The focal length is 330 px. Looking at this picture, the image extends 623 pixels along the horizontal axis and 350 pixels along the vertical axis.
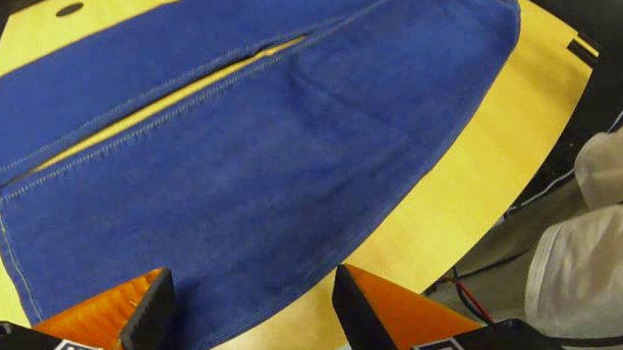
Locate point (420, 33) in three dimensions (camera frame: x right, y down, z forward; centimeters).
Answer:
(14.0, -18.7, 34.4)

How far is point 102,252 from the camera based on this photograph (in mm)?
166

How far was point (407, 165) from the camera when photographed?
232 millimetres

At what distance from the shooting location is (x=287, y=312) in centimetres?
16.8

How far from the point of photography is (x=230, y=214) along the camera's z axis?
0.195m

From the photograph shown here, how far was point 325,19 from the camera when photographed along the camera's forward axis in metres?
0.337

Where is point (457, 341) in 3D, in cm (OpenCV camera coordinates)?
(4.5, 5.5, 7.7)

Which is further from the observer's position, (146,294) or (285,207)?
(285,207)

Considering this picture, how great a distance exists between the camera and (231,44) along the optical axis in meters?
0.297

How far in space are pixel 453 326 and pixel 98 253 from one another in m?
0.192

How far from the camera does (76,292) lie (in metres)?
0.148

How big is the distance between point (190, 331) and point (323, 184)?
0.131 meters

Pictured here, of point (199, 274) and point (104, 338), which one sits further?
point (199, 274)

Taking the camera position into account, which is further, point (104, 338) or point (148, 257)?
point (148, 257)

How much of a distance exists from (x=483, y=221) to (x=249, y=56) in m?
0.261

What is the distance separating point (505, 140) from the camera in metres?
0.263

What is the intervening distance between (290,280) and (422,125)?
0.172 meters
